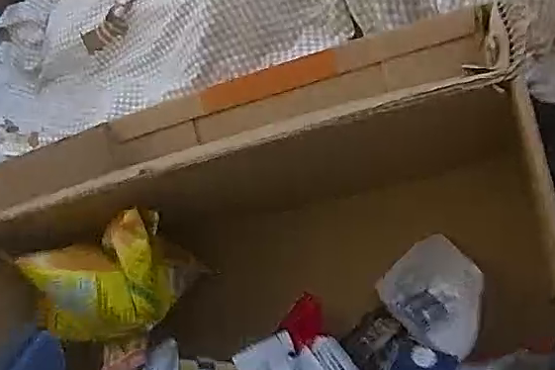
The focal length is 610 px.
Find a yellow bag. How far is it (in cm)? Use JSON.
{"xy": [104, 280], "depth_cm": 25.9}
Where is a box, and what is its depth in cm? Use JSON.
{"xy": [534, 171], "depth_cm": 20.7}
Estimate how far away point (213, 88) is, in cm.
42.5
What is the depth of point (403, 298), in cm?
28.6
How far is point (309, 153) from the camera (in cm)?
25.4
